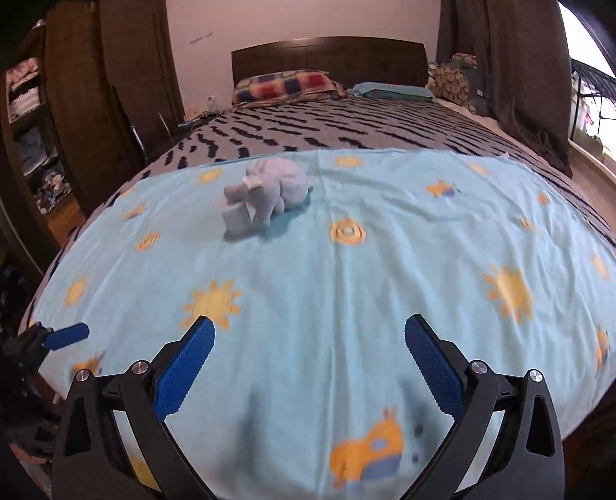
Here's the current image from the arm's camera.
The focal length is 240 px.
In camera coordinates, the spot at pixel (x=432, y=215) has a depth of 267 mm.
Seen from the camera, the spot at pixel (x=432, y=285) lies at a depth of 186 mm.
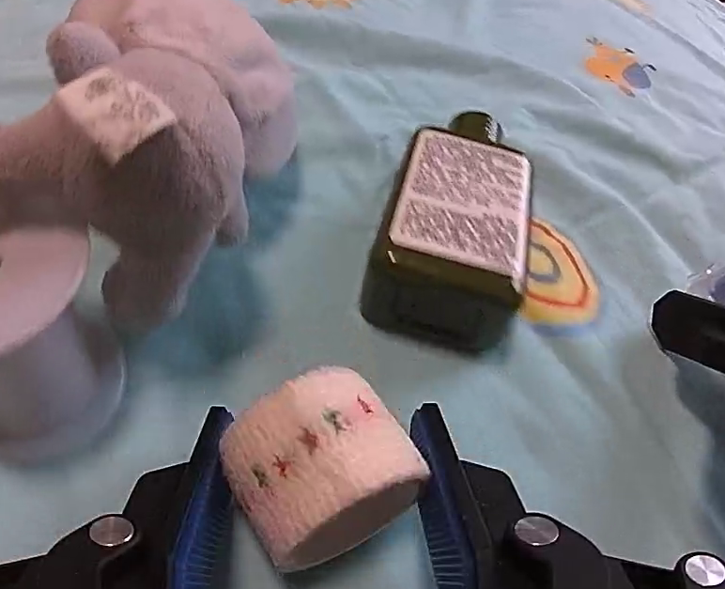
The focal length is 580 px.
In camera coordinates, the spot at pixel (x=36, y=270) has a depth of 99 mm.
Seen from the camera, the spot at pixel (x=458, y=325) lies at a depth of 146 mm.
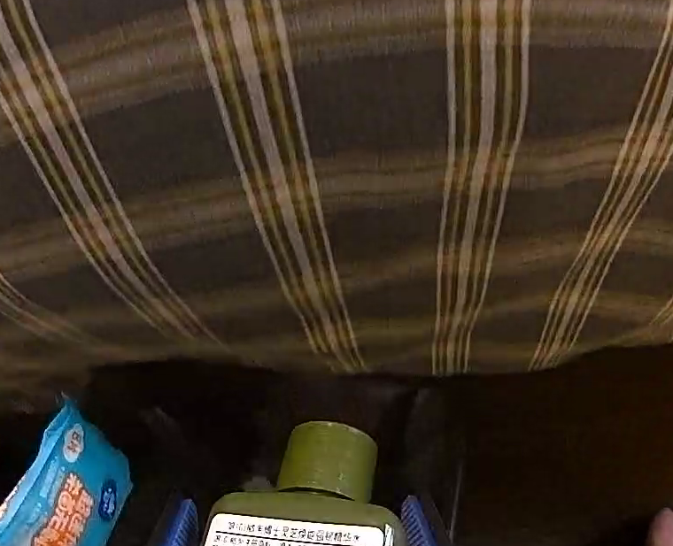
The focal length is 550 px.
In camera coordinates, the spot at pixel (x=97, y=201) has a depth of 107 mm.
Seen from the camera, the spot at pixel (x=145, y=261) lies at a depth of 123 mm.
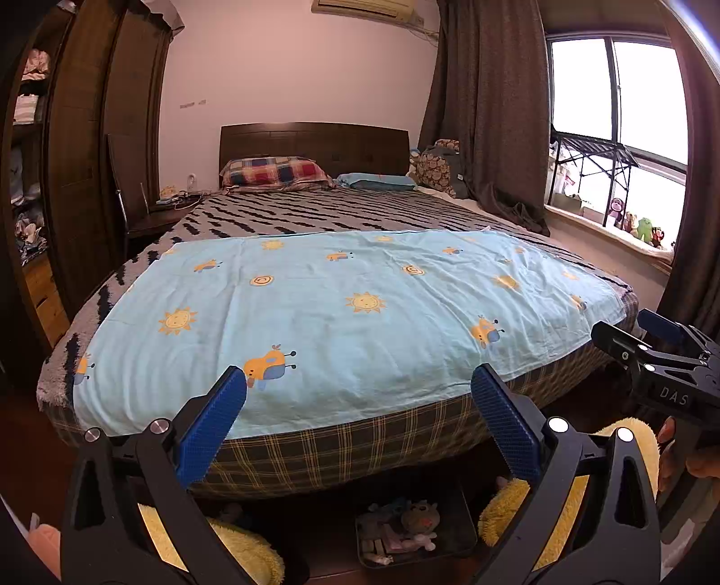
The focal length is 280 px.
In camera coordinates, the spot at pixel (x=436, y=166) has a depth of 1852 mm.
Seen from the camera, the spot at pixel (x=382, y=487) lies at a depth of 516 mm.
